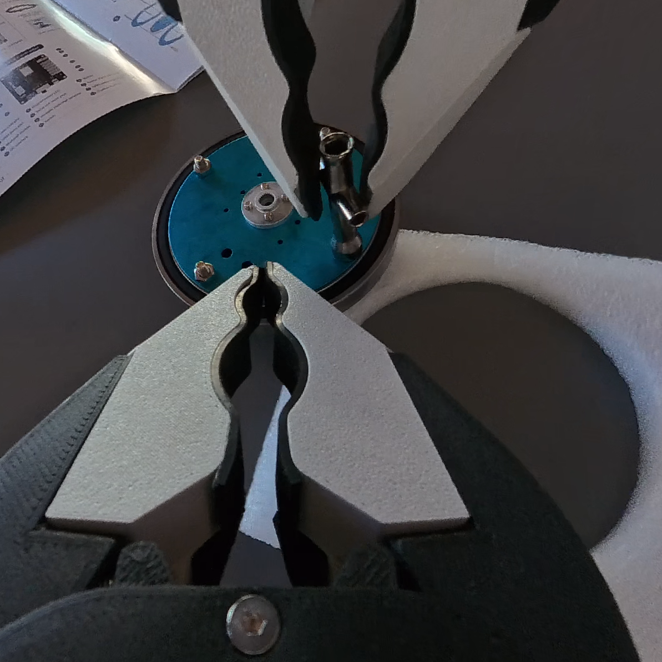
**If I'm looking through this camera, how far away is the spot at pixel (434,159)?**
198 millimetres.

**If I'm looking through this camera, how far away is the spot at pixel (571,54)?**
215 millimetres.

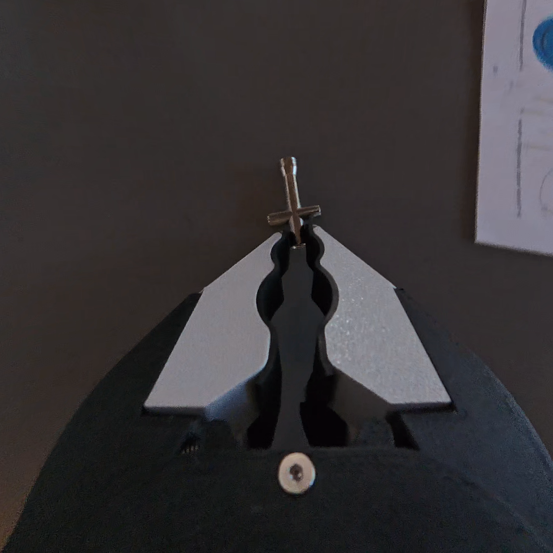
**If I'm looking through this camera, how far away is the spot at pixel (371,171)?**
159 millimetres.

**If I'm looking through this camera, how far away is the spot at pixel (141,421)?**
66 millimetres.

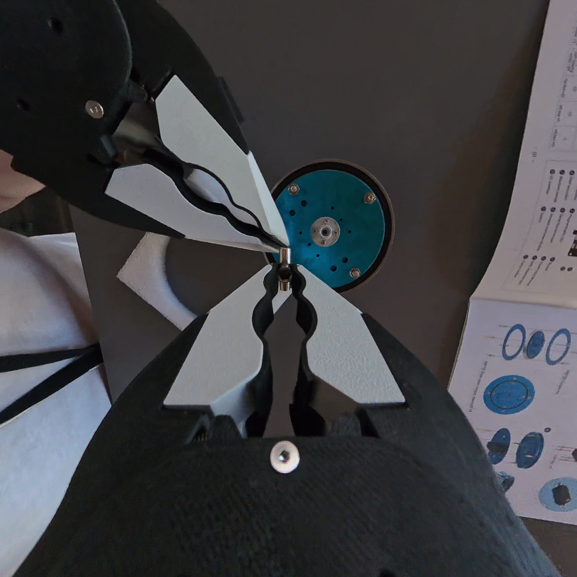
**If I'm looking through this camera, how far away is the spot at pixel (329,397)?**
68 millimetres.

**If I'm looking through this camera, how far away is the spot at pixel (251,433)?**
238 millimetres.

